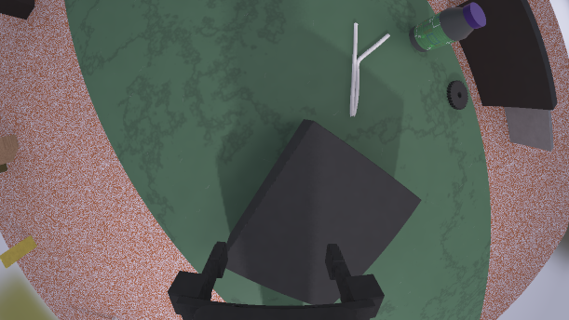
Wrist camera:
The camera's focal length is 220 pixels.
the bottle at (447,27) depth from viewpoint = 18.4 cm
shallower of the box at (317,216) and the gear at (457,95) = The box
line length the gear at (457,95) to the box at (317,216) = 30.4 cm
